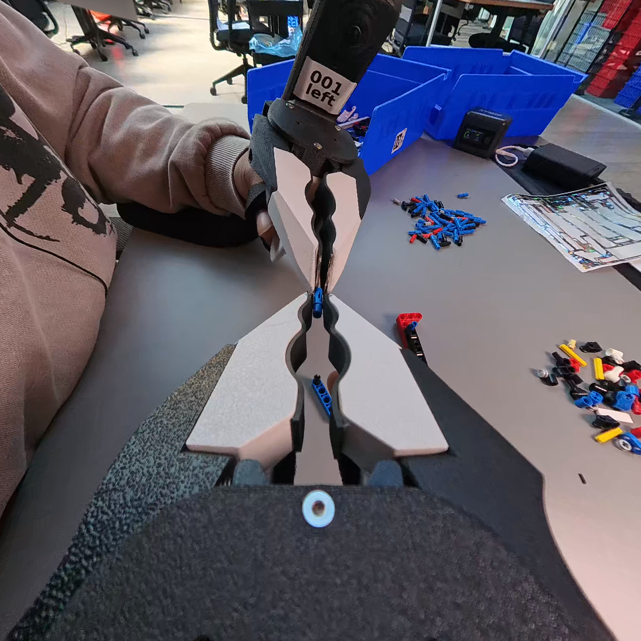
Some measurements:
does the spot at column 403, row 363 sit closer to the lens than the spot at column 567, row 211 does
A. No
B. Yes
B. Yes
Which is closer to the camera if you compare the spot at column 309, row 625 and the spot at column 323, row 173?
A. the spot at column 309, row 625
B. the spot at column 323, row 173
A. the spot at column 309, row 625
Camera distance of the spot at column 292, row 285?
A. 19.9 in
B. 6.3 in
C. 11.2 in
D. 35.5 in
C. 11.2 in
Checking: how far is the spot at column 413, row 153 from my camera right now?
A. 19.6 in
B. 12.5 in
A. 19.6 in
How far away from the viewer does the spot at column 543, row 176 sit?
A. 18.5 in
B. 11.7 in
A. 18.5 in
